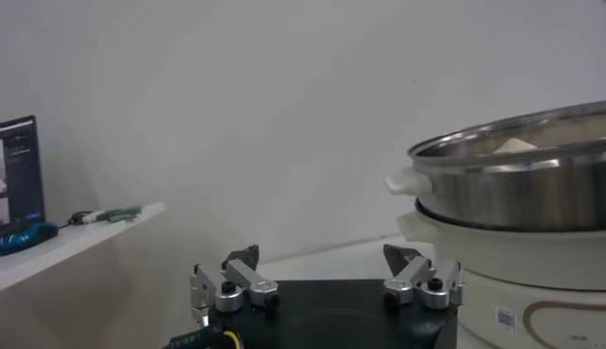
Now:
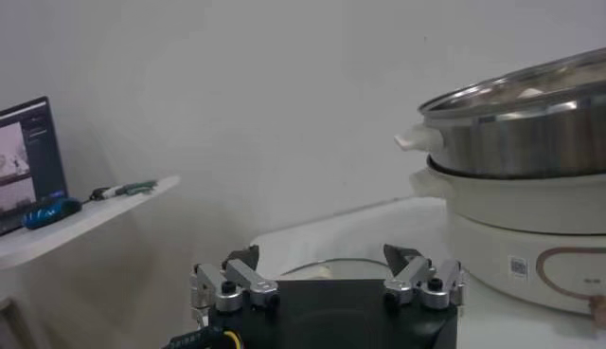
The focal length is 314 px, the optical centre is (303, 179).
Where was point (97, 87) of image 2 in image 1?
[87, 109]
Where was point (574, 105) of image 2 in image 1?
[557, 163]
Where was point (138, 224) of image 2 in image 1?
[117, 250]
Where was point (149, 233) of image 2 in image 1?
[127, 260]
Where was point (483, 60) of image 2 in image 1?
[469, 105]
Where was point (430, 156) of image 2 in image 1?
[418, 200]
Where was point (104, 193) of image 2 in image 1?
[84, 218]
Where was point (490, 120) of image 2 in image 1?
[477, 171]
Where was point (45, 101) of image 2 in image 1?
[32, 120]
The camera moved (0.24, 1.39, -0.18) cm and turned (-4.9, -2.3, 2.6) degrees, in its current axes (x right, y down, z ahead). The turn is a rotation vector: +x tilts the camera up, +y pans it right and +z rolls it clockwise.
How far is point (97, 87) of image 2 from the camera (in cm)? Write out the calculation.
Same point in image 1: (87, 109)
Lens distortion: small
Corrected for the turn = (87, 109) rotated by (4.9, 2.3, -2.6) degrees = (97, 92)
Disparity in y = 92 - 87 = 5 px, too small to triangulate
Depth by eye ≈ 75.8 cm
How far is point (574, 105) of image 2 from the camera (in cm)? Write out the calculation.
Same point in image 1: (557, 163)
Lens distortion: small
Corrected for the turn = (557, 163) rotated by (4.9, 2.3, -2.6) degrees = (580, 123)
Disparity in y = 123 - 105 = 18 px
Pixels from centre = 123 - 179 = -56 px
Depth = (focal length * move down - pixels from centre * move ahead) / disparity = (314 * 1.39 - (-56) * (-0.18)) / 18 = (436.46 - 10.08) / 18 = 426.38 / 18 = 23.7 cm
